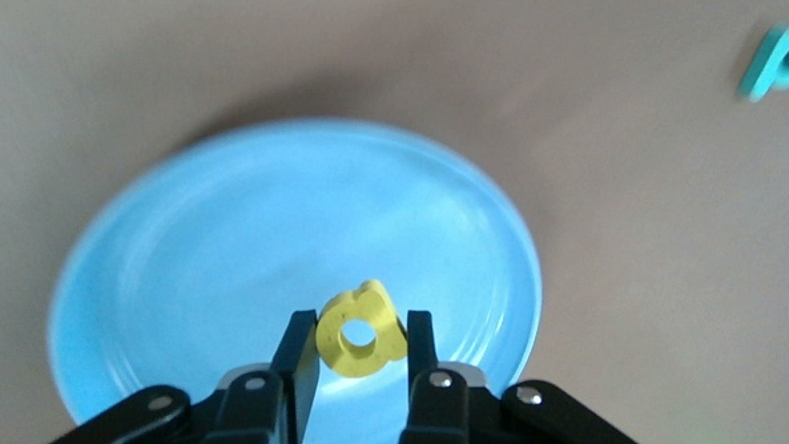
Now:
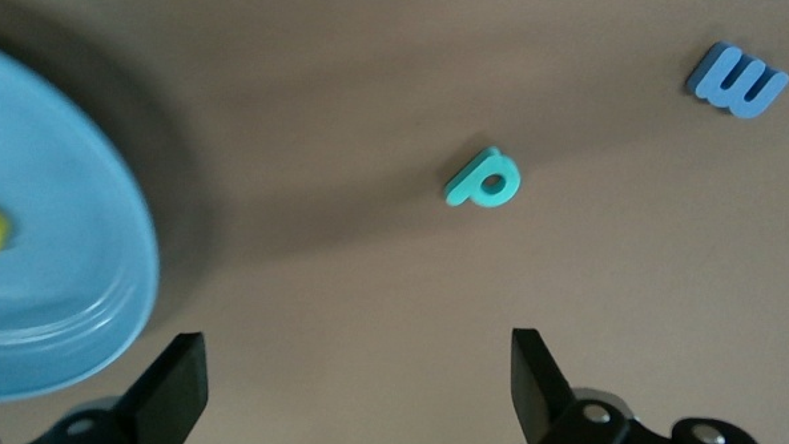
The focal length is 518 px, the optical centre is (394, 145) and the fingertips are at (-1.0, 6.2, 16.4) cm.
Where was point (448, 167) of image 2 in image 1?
[739, 66]
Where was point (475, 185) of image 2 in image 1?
[774, 70]
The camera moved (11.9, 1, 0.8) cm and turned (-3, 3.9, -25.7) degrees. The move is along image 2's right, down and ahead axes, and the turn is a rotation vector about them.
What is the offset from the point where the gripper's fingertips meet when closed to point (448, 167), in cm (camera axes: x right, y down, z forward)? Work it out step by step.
In image 1: (739, 66)
Lens distortion: small
With the camera's turn undone = (739, 66) rotated by (3, -3.9, 25.7) degrees = (698, 187)
Shift in x = 698 - 448 = 250 px
Pixels from centre = 698 - 394 = 304 px
Depth = (focal length · move right - pixels from centre · move ahead) / shift = (518 · 11.9 - 304 · 0.8) / 250 = (6164.2 - 243.2) / 250 = 5921 / 250 = 23.7 cm
Right of the camera = (x - centre x) · depth / focal length = (448 - 394) · 23.7 / 518 = 2.5 cm
Down from the camera = (y - centre y) · depth / focal length = (167 - 145) · 23.7 / 518 = 1.0 cm
From the fingertips = (right, down, depth) - fingertips = (2.5, 1.0, 23.7) - (-1.0, 6.2, 16.4) = (3.5, -5.2, 7.3) cm
Would closing now pinch that exact spot? no
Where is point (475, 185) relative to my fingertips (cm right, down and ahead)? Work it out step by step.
In image 1: (774, 70)
Lens distortion: small
With the camera's turn undone = (774, 70) rotated by (3, -3.9, 25.7) degrees = (724, 205)
Shift in x = 724 - 475 = 249 px
Pixels from centre = 724 - 394 = 330 px
Depth = (focal length · move right - pixels from centre · move ahead) / shift = (518 · 11.9 - 330 · 0.8) / 249 = (6164.2 - 264) / 249 = 5900.2 / 249 = 23.7 cm
Right of the camera = (x - centre x) · depth / focal length = (475 - 394) · 23.7 / 518 = 3.7 cm
Down from the camera = (y - centre y) · depth / focal length = (185 - 145) · 23.7 / 518 = 1.8 cm
From the fingertips = (right, down, depth) - fingertips = (3.7, 1.8, 23.7) - (-1.0, 6.2, 16.4) = (4.7, -4.4, 7.3) cm
Would closing now pinch that exact spot? no
